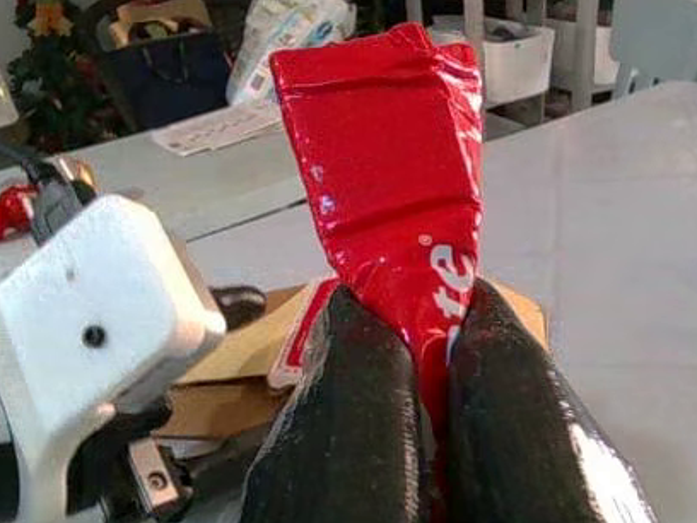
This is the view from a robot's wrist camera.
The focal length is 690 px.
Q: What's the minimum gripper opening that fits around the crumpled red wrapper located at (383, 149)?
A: 0.8 inches
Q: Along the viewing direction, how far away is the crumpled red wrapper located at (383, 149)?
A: 3.6 inches
